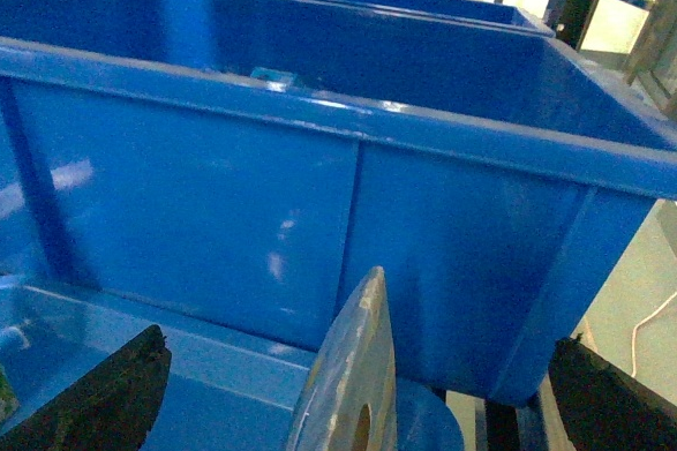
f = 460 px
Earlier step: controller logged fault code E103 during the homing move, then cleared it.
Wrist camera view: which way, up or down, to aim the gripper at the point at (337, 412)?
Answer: down
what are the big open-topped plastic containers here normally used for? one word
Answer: Storage
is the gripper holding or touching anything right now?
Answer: I don't see anything clearly held, though the pale pointed piece at the bottom center could be part of the gripper or something near it.
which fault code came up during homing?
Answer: The fault code logged during homing was E103.
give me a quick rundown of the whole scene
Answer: Large blue plastic containers with thick rims fill most of the view. A pale, worn-looking pointed piece sticks up at the bottom center, with dark shapes at the lower left and lower right. On the right there's a light-coloured surface with a thin pale cord or line on it.
